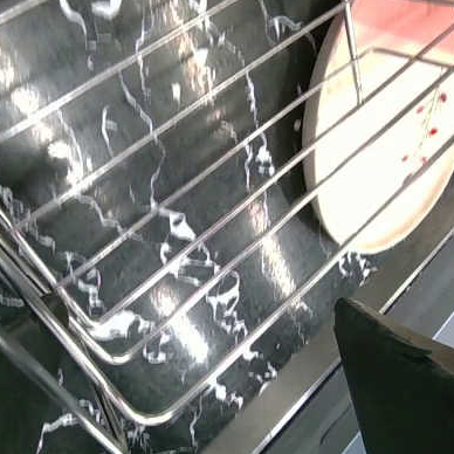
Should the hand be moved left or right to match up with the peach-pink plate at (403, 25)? right
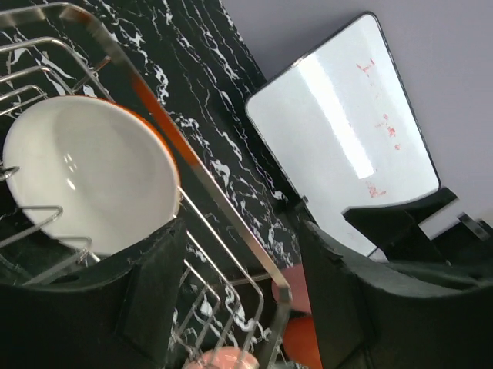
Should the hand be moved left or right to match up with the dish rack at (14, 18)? left
